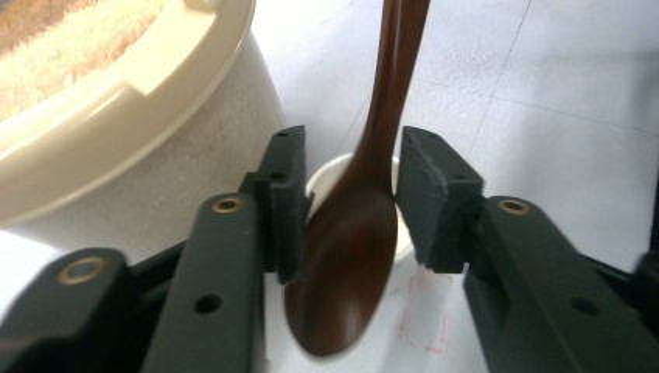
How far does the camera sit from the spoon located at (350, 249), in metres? ~0.114 m
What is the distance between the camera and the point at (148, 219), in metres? ~0.161 m
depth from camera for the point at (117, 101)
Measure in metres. ~0.108 m
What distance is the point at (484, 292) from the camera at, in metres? ~0.076 m
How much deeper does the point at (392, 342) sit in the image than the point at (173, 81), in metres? ~0.077 m
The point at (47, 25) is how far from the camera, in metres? ~0.185 m
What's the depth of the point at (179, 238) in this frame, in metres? ~0.183 m
